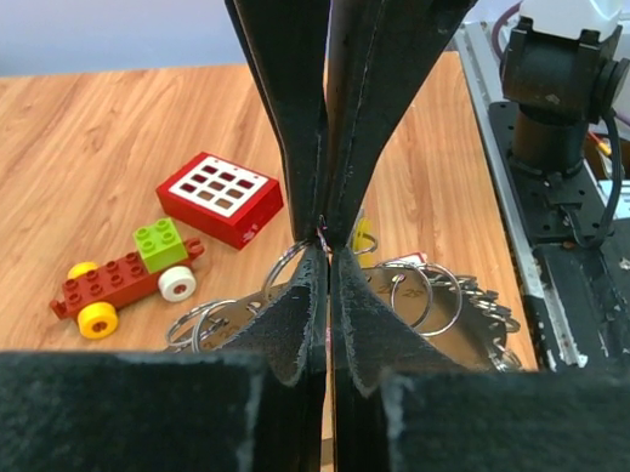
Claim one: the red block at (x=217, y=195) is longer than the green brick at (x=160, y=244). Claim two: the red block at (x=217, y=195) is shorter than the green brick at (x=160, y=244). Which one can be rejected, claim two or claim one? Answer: claim two
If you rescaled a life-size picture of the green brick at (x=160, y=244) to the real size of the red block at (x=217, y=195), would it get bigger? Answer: yes
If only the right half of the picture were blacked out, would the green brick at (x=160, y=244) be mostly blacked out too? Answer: no
